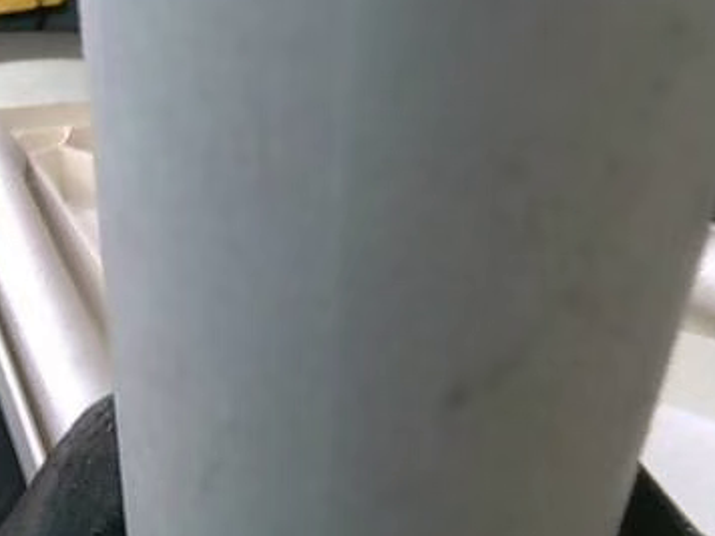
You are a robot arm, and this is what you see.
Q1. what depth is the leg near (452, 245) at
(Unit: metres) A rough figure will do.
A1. 0.05 m

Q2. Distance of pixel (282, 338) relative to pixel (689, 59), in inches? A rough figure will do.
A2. 1 in

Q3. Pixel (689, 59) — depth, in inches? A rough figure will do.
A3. 2 in

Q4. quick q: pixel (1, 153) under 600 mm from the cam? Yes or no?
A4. yes

